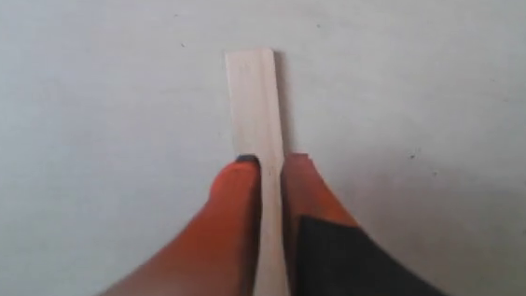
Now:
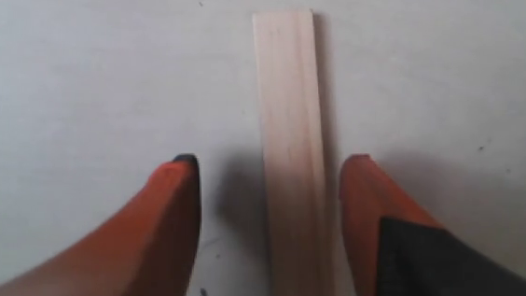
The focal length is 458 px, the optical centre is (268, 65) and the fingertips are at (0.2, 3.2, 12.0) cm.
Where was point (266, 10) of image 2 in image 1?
[235, 49]
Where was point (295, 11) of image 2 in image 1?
[259, 50]
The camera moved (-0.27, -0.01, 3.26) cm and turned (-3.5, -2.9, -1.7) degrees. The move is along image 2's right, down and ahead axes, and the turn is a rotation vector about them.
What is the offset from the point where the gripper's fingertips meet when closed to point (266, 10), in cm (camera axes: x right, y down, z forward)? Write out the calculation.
Same point in image 1: (235, 49)
Lens distortion: small
Without the rotation = (235, 49) rotated by (3.5, 2.9, 1.7) degrees = (259, 20)
Disparity in y = 20 - 10 = 10 px
Pixels from centre = 20 - 65 = -45 px
Depth = (focal length * move down - pixels from centre * move ahead) / disparity = (458 * (-0.01) - (-45) * 3.26) / 10 = (-4.58 - (-146.7)) / 10 = 142.12 / 10 = 14.2 cm
Right of the camera = (x - centre x) * depth / focal length = (266 - 268) * 14.2 / 458 = -0.1 cm
Down from the camera = (y - centre y) * depth / focal length = (10 - 65) * 14.2 / 458 = -1.7 cm
From the fingertips = (right, down, depth) - fingertips = (-0.1, -1.7, 14.2) - (0.2, 3.2, 12.0) = (-0.3, -4.9, 2.2) cm
If I closed now, would that point be between the fingertips? no
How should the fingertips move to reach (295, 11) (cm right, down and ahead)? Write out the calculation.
Same point in image 1: (259, 50)
Lens distortion: small
Without the rotation = (259, 50) rotated by (3.5, 2.9, 1.7) degrees = (283, 22)
Disparity in x = 283 - 295 = -12 px
Pixels from centre = 283 - 268 = 15 px
Depth = (focal length * move right - pixels from centre * move ahead) / disparity = (458 * (-0.27) - 15 * 3.26) / (-12) = (-123.66 - 48.9) / (-12) = -172.56 / (-12) = 14.4 cm
Right of the camera = (x - centre x) * depth / focal length = (295 - 268) * 14.4 / 458 = 0.8 cm
Down from the camera = (y - centre y) * depth / focal length = (11 - 65) * 14.4 / 458 = -1.7 cm
From the fingertips = (right, down, depth) - fingertips = (0.8, -1.7, 14.4) - (0.2, 3.2, 12.0) = (0.6, -4.9, 2.4) cm
If I closed now, would that point be between the fingertips? no
